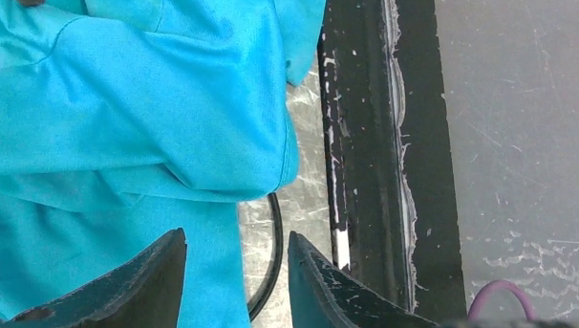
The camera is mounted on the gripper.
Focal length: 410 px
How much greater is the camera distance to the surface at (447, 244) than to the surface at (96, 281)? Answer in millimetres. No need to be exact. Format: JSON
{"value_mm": 275}
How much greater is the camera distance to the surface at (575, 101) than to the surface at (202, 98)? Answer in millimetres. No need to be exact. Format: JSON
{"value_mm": 204}
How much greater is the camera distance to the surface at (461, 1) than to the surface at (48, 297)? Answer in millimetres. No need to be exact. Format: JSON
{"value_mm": 181}
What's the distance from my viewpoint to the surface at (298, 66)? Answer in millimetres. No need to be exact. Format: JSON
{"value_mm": 330}
